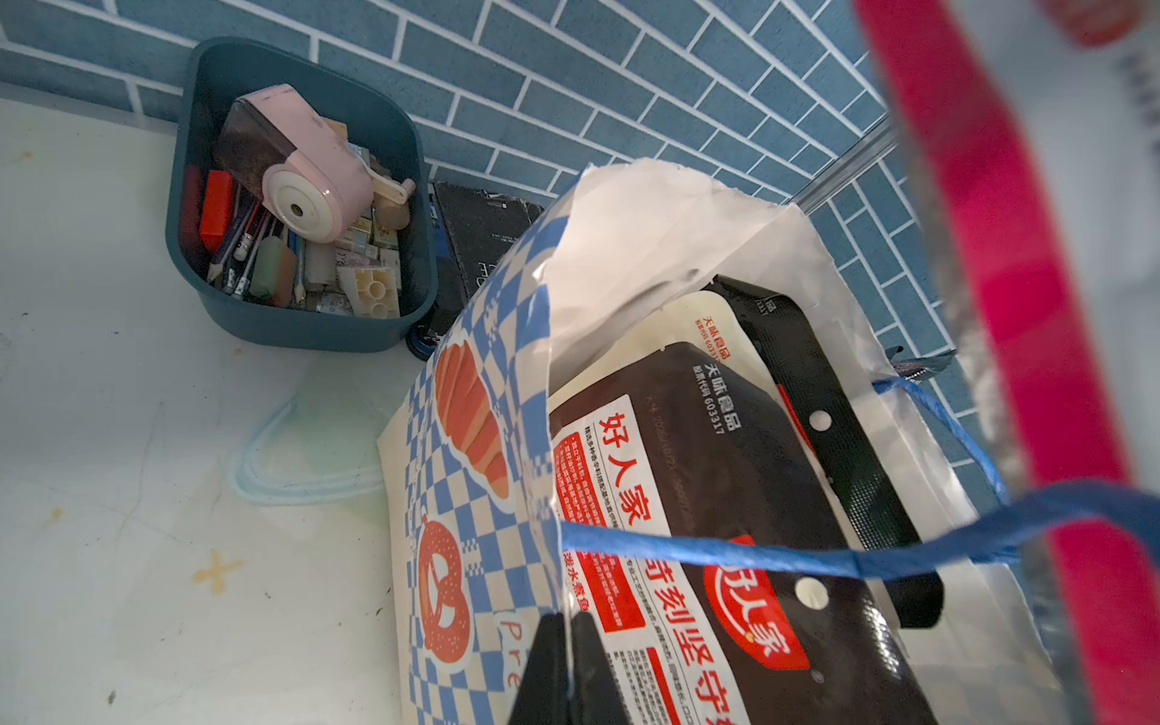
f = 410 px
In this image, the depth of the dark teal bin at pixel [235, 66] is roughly 12.9 in.
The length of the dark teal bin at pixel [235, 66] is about 9.4 in.
